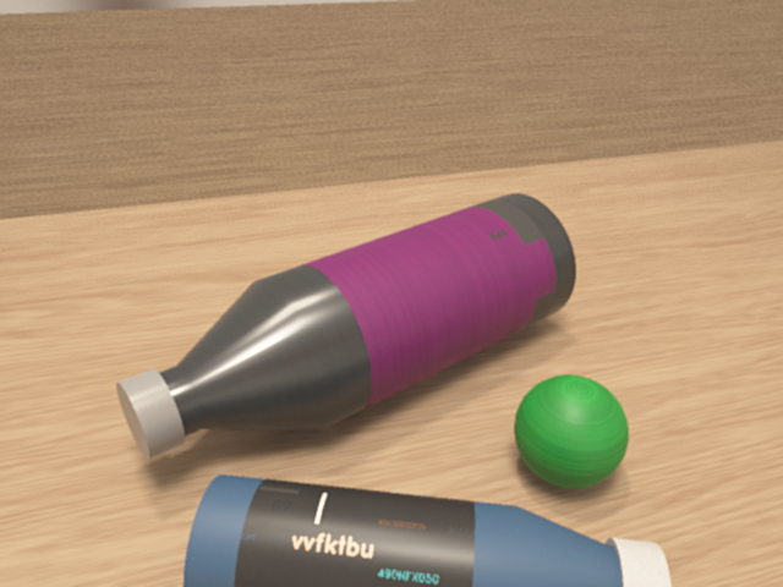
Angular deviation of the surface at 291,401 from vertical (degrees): 4
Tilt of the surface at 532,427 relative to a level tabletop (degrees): 64
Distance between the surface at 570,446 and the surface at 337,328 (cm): 9.5
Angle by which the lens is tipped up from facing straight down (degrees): 57
